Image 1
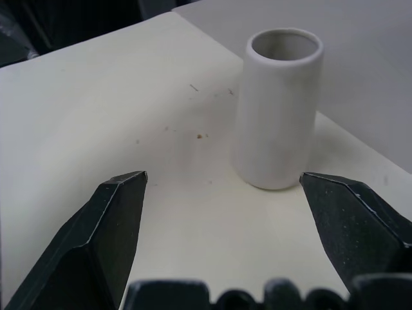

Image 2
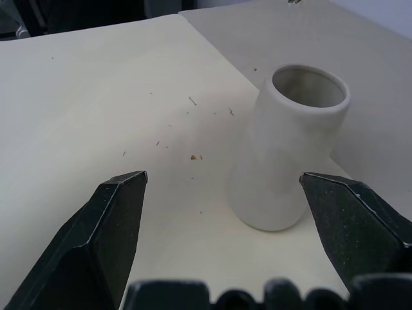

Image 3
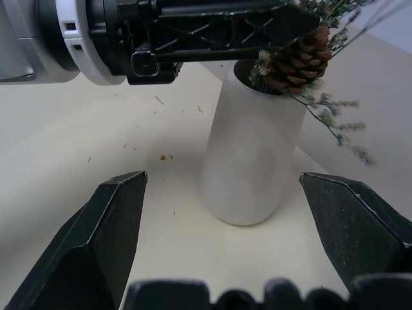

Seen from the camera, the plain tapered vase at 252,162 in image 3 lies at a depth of 19.9 centimeters.
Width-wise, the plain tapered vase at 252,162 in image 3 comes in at 7.0 centimeters.
